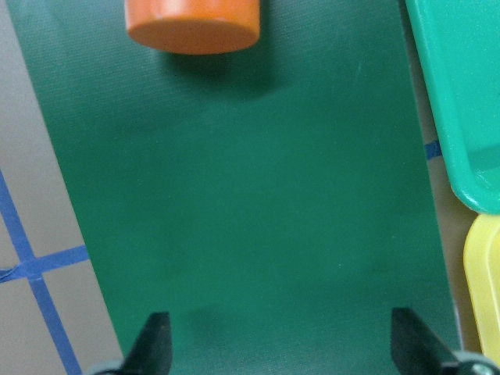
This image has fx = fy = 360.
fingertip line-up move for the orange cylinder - Left 0.035 metres, up 0.113 metres
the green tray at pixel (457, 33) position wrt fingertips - Right 0.106 metres, up 0.140 metres, forward 0.062 metres
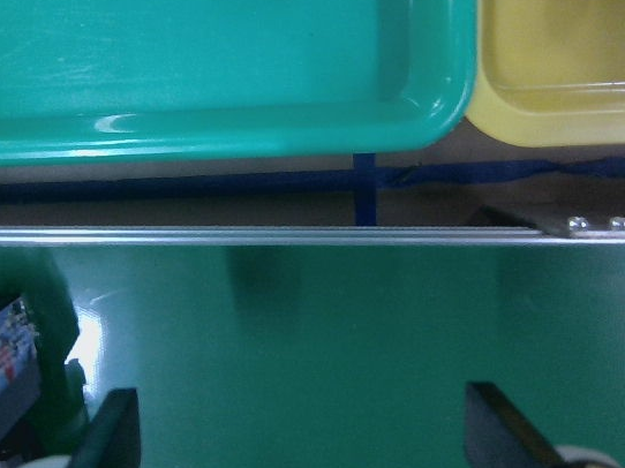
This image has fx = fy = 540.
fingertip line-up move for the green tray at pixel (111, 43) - Left 0.078 metres, up 0.120 metres
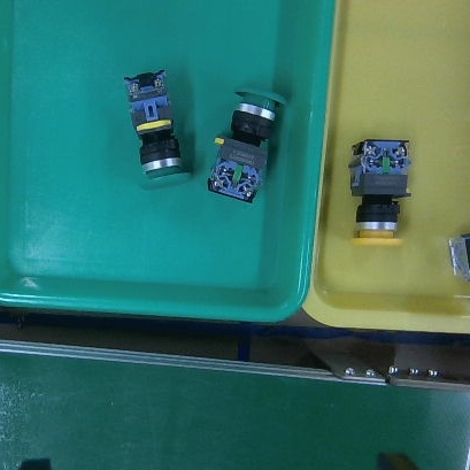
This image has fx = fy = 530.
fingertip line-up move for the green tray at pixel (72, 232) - Left 0.089 metres, up 0.063 metres
